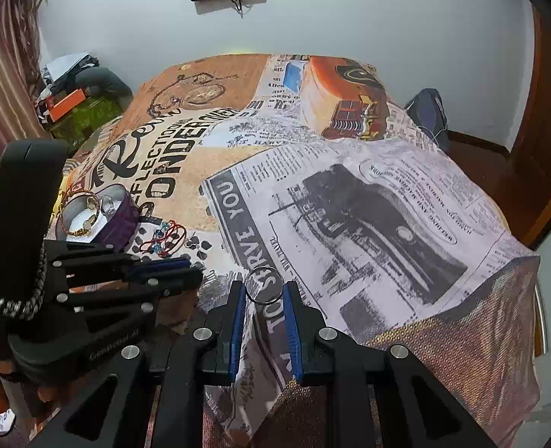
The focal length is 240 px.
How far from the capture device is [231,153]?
0.250 m

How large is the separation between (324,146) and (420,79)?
1.431m

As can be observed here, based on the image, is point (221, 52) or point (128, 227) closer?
point (128, 227)

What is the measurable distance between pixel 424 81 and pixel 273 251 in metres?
1.578

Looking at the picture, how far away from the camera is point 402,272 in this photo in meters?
0.118

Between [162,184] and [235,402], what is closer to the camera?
[235,402]

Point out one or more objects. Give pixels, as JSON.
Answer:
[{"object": "silver ring", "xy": [264, 286]}]

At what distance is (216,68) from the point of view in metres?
0.620

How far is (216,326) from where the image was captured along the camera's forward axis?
0.082 m

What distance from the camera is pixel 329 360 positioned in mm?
68

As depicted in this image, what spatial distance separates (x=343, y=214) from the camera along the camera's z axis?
7.47 inches

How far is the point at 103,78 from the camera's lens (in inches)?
41.78

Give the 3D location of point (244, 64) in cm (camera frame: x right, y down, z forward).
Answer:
(-9.0, -50.3, 61.2)

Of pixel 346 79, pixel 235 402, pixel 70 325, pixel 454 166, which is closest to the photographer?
pixel 70 325

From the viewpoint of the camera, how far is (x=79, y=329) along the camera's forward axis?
0.222 feet

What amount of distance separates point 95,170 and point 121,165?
0.057 metres

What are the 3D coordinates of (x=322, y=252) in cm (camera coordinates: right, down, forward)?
(3.4, 2.0, 16.6)

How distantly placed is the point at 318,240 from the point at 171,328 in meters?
0.132
